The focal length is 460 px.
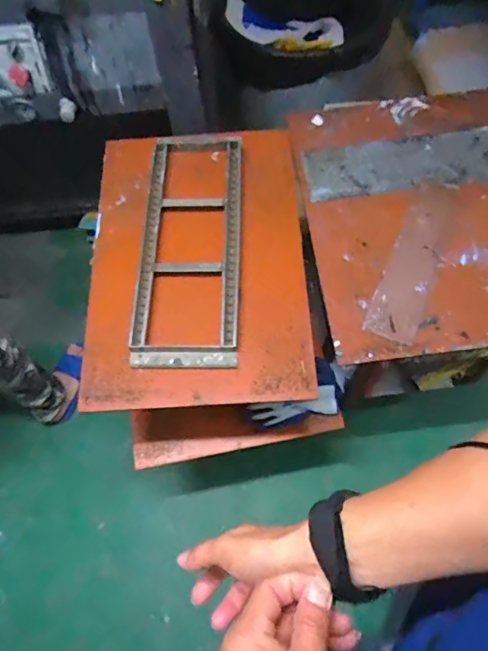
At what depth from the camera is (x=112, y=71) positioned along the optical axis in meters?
0.966

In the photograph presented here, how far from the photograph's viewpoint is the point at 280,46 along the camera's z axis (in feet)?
4.084

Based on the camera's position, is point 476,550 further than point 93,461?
No

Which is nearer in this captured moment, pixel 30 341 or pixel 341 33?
pixel 341 33

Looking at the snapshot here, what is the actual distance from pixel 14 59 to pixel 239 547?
103.8 cm

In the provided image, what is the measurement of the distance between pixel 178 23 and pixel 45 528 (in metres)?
1.298

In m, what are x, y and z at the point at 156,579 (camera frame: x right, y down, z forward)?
(-0.233, 0.671, 1.221)

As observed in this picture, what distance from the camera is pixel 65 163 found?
1.029 metres

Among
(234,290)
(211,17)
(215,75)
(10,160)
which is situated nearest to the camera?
(234,290)

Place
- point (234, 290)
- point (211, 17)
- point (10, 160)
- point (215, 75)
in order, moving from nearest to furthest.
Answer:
point (234, 290)
point (10, 160)
point (211, 17)
point (215, 75)

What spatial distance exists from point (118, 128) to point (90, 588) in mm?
1164

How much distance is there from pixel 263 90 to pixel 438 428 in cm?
110.6

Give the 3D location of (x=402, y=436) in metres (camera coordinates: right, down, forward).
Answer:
(0.452, 0.317, 1.313)

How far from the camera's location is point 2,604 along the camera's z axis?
1250 millimetres

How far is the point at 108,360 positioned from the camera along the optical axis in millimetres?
872

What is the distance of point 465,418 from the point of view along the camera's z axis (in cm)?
130.7

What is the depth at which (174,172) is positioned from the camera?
101.6 cm

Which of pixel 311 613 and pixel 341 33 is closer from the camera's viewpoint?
pixel 311 613

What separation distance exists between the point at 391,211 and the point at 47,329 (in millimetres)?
1272

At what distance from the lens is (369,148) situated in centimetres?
103.1

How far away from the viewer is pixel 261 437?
1027mm

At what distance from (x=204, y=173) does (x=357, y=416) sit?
0.776m

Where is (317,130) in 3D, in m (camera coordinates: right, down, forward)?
(0.172, -0.456, 1.078)
